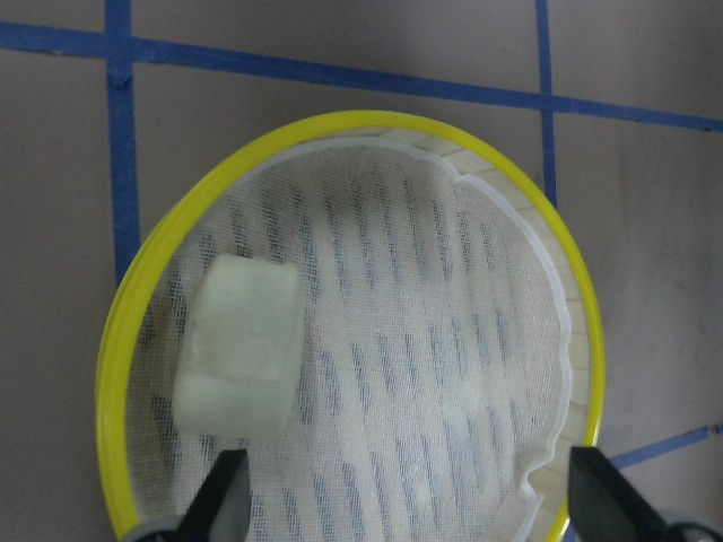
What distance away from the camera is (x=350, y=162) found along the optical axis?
9.18 inches

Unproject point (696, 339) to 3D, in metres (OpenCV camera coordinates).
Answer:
(0.251, 0.053, 0.395)

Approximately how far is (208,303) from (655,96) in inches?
13.93

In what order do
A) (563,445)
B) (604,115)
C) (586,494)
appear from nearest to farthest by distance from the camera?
(586,494) → (563,445) → (604,115)

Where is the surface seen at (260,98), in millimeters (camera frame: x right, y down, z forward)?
(-49, -79, 241)

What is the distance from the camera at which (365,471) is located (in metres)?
0.237

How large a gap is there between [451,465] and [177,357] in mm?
142

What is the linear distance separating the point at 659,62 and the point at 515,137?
15.7 centimetres

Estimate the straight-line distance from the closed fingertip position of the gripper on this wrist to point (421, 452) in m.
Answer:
0.096

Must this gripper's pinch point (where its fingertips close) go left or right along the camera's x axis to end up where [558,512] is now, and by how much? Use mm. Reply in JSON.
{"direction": "right", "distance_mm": 79}

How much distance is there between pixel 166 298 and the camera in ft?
0.665

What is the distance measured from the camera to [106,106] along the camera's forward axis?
0.212 m

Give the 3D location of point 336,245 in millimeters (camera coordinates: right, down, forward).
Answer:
(-14, -11, 234)

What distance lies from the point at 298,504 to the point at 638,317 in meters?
0.269

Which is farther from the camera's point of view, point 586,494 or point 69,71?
point 69,71

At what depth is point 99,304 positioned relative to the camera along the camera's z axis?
0.210m

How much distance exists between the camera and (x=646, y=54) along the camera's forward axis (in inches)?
14.69

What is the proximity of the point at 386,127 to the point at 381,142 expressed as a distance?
0.061ft

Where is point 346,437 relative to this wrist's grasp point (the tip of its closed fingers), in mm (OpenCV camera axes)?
(-21, 16, 73)

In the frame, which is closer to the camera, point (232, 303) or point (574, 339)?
point (232, 303)

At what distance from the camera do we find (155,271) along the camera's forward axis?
6.53 inches

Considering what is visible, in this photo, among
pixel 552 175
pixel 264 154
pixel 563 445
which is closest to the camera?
pixel 264 154

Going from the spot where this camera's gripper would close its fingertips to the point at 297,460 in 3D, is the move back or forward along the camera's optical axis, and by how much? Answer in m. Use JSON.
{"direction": "forward", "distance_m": 0.064}

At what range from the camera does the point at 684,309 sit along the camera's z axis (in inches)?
15.30

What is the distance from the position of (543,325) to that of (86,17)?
0.819 feet

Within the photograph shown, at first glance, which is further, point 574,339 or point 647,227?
point 647,227

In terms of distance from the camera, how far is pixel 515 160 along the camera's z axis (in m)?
0.313
